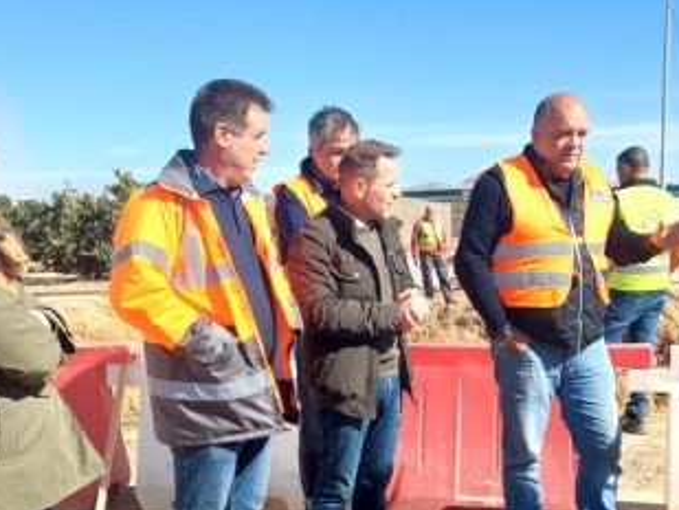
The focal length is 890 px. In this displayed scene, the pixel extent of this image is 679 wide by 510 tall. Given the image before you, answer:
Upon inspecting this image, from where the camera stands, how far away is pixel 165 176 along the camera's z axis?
289cm

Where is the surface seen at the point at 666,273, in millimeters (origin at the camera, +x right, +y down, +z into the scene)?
(2565, 155, 6969)

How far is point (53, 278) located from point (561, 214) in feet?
72.8

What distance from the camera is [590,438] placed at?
4.05 metres

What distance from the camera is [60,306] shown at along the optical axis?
48.2ft

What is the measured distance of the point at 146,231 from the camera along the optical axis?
2799mm

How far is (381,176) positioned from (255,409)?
1.07m

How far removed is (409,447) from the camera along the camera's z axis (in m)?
4.99

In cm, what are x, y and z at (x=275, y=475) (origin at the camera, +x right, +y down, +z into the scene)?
(-36, 125, 494)

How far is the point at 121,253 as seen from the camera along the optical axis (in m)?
2.84

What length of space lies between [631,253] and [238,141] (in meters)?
2.19

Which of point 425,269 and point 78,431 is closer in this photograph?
point 78,431

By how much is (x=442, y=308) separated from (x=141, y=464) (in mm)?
8335

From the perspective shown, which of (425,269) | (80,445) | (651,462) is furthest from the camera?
(425,269)

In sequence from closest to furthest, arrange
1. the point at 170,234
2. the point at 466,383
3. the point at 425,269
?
the point at 170,234 → the point at 466,383 → the point at 425,269

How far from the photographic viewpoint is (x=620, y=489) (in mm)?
5445

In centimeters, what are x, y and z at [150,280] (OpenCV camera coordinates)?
(-59, 8, 277)

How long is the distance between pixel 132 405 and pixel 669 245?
5.99 metres

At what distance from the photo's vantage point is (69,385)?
5146 millimetres

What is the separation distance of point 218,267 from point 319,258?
621mm

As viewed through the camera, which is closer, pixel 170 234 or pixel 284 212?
pixel 170 234

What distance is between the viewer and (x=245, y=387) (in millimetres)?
2864
